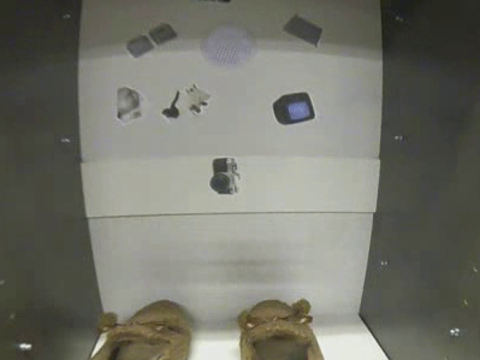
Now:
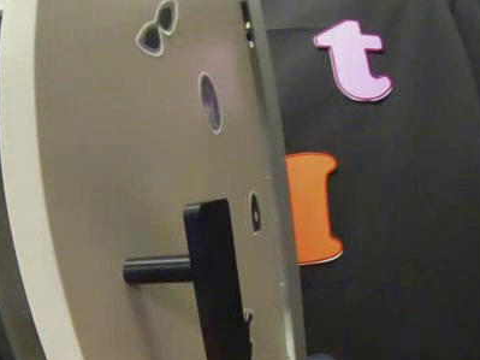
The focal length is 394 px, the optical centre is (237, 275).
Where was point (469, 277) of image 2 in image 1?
out of view
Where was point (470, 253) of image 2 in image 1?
out of view
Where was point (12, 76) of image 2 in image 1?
moved
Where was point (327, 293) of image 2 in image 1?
hidden
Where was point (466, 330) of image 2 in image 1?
out of view
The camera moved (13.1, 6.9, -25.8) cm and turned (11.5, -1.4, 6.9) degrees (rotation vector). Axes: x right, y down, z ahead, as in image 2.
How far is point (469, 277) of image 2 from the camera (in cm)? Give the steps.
In image 1: out of view, so can't triangulate
Depth by eye ≈ 87.0 cm
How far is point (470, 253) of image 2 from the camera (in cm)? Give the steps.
In image 1: out of view, so can't triangulate
Depth by eye ≈ 85.5 cm
